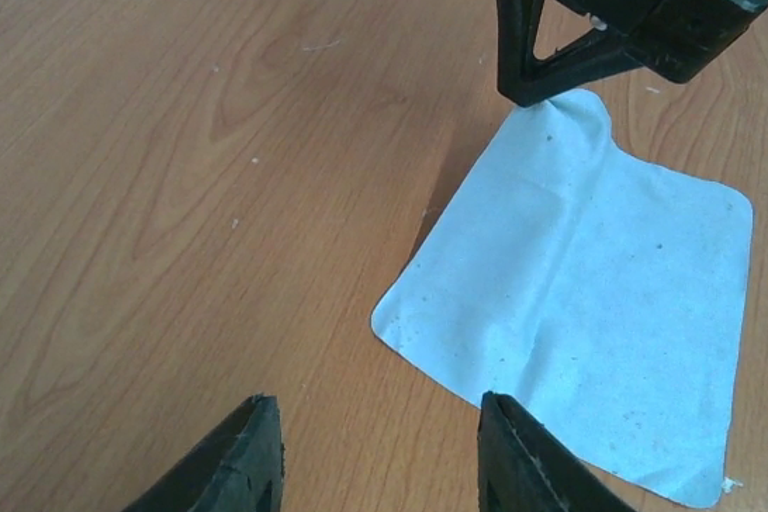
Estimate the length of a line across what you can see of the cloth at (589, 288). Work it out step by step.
True size: about 12.8 cm
Edge pixels: (453, 196), (733, 385)
Size in pixels = sqrt((733 - 453)^2 + (385 - 196)^2) = 338 px
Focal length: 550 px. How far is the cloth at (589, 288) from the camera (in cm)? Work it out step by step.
Depth = focal length * true size / size in pixels = 550 * 12.8 / 338 = 20.8 cm
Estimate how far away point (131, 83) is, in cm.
28.9
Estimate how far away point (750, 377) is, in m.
0.201
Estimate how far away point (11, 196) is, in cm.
25.0
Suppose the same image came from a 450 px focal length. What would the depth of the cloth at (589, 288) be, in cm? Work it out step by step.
Depth = focal length * true size / size in pixels = 450 * 12.8 / 338 = 17.0 cm
